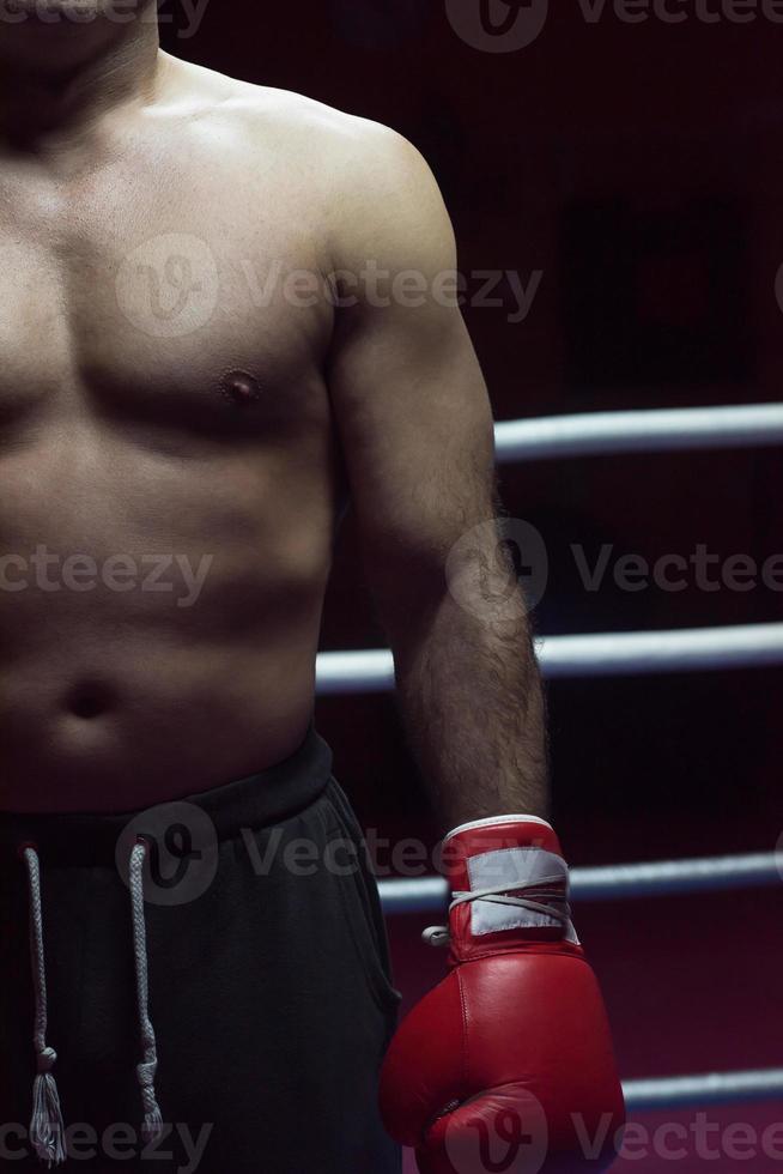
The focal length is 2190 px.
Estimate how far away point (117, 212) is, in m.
1.685
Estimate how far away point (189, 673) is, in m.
1.686
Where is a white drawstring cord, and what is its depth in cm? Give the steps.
Pixel: (44, 1053)
Endpoints: (28, 845), (49, 1166)
Apparent size = sqrt((49 - 28)^2 + (1166 - 845)^2) = 322 px
Actual size: about 24.5 cm
Depth = focal length * actual size / apparent size = 2190 * 24.5 / 322 = 166.6 cm
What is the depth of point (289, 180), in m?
1.698
